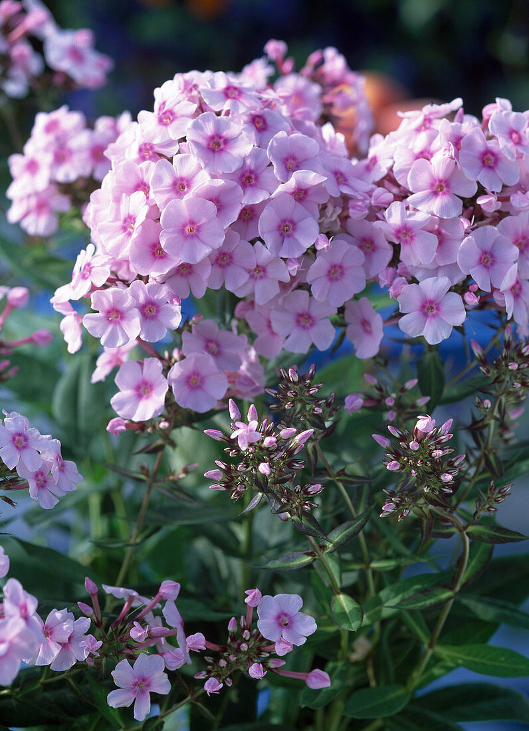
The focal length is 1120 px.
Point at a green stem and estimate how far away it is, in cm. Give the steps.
Pixel: (445, 608)
Endpoints: (411, 690), (464, 526)
Size in the image = √((464 - 411)² + (690 - 526)²) = 172 px
Actual size ≈ 7.4 cm
Distance from the camera = focal length × actual size / size in the image = 1120 × 7.4 / 172 = 48.2 cm
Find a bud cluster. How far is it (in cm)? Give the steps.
Pixel: (262, 643)
Endpoints: (195, 677), (310, 617)
Size in the image = √((310 - 195)² + (677 - 617)²) = 130 px
Actual size ≈ 5.0 cm
Distance from the camera = focal length × actual size / size in the image = 1120 × 5.0 / 130 = 43.1 cm
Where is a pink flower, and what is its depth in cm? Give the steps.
Pixel: (439, 187)
Endpoints: (411, 167), (462, 203)
Size in the image = √((462 - 411)² + (203 - 167)²) = 62 px
Actual size ≈ 2.5 cm
Distance from the camera = focal length × actual size / size in the image = 1120 × 2.5 / 62 = 45.2 cm
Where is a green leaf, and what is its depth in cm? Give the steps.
Pixel: (377, 702)
Endpoints: (343, 709), (411, 694)
Size in the image = √((411 - 343)² + (709 - 694)²) = 70 px
Actual size ≈ 2.9 cm
Distance from the camera = focal length × actual size / size in the image = 1120 × 2.9 / 70 = 46.4 cm
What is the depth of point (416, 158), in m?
0.460
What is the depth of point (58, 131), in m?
0.572
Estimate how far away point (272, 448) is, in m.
0.415
